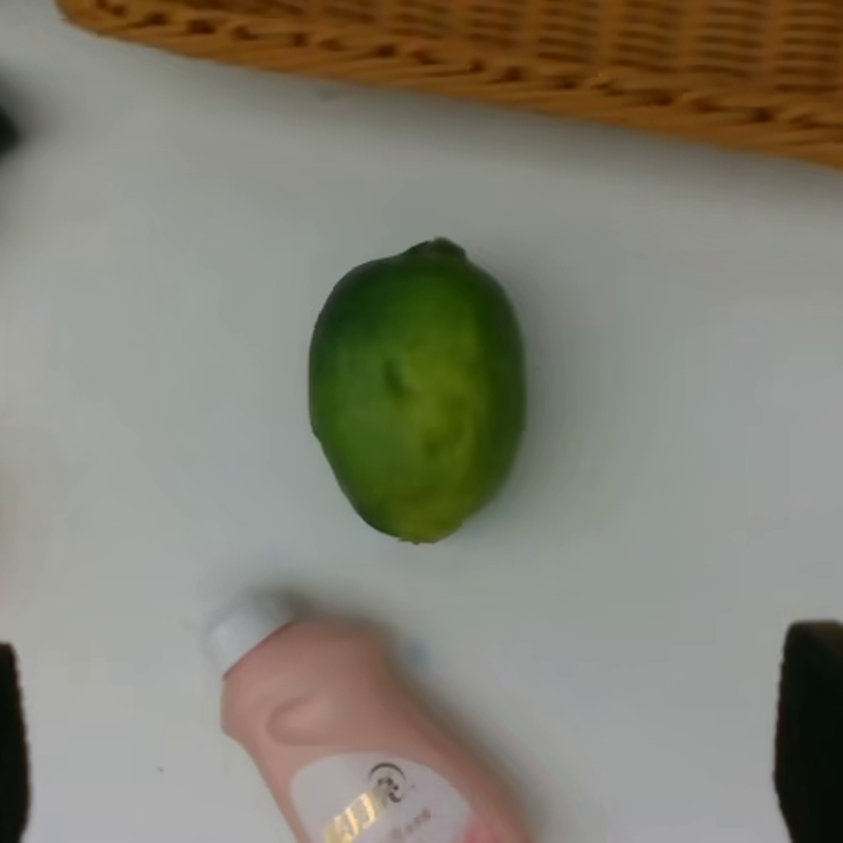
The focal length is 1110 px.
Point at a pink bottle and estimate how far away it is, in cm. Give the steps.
Pixel: (356, 764)
Endpoints: (280, 805), (413, 698)
Apparent span = sqrt((413 - 280)^2 + (805 - 698)^2) = 171 px
Physical span ≈ 4.8 cm
Distance = focal length * physical span / apparent span = 1110 * 4.8 / 171 = 31.2 cm
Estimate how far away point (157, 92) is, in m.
0.398
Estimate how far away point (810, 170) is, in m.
0.365
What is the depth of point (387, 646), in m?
0.352
